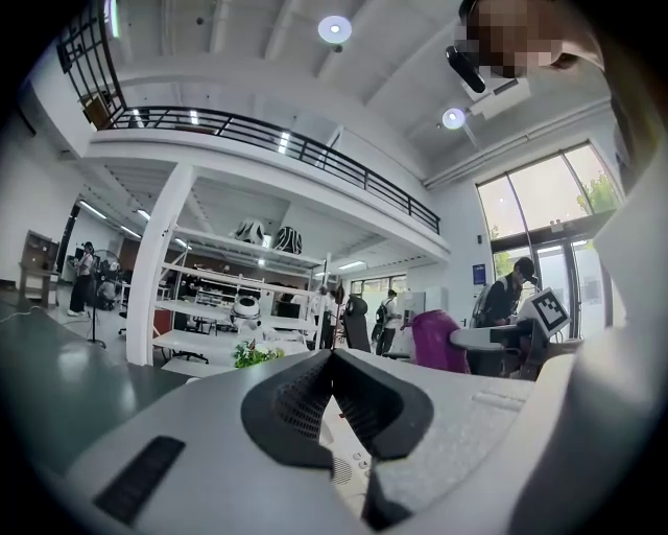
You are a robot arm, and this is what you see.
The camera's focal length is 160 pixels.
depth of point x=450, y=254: 132 inches
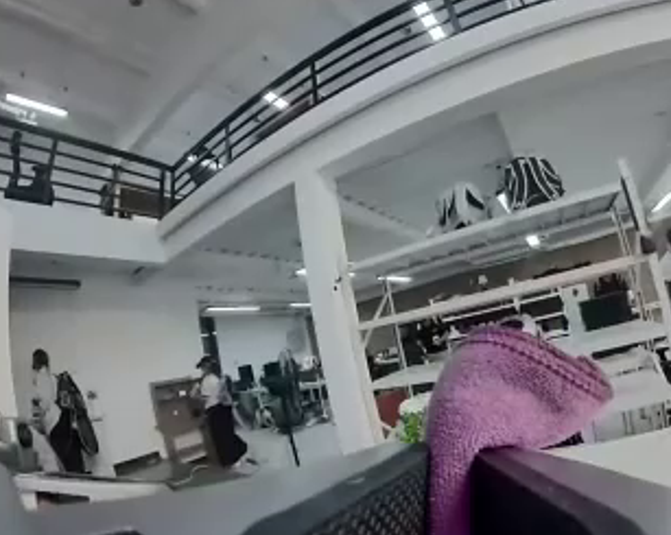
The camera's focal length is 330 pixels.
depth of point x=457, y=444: 3 inches
